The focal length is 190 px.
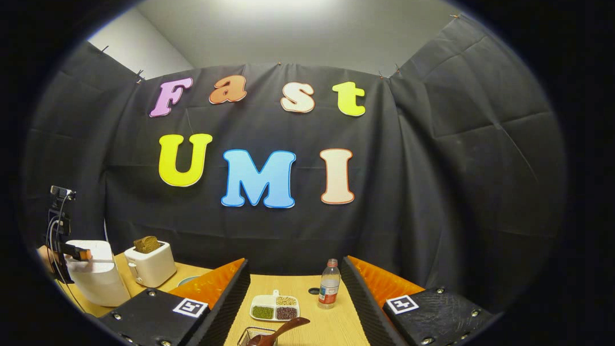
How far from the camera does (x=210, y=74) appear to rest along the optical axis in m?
0.894

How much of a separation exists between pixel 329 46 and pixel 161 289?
2.737 m

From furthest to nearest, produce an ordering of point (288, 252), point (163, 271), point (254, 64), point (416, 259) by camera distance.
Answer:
point (254, 64) → point (288, 252) → point (416, 259) → point (163, 271)

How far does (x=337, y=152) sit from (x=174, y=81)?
1.181m

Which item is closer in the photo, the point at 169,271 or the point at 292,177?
the point at 169,271

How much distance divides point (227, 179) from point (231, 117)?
1.251 feet

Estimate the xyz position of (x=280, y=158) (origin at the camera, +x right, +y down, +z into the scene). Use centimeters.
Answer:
(-13.3, -8.0, 88.6)

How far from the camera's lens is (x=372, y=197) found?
0.888m

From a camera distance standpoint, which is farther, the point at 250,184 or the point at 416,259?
the point at 250,184

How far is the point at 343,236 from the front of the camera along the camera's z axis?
84.7 cm

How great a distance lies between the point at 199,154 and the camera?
82.7 cm

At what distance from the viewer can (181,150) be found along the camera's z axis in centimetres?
81.2

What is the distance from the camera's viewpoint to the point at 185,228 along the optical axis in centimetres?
76.9

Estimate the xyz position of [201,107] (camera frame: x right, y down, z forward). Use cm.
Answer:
(-59.4, -43.7, 86.3)

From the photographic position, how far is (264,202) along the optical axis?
83.9cm

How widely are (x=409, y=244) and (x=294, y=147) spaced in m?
0.752

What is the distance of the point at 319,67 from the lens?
41.73 inches

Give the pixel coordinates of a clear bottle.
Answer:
(329, 284)
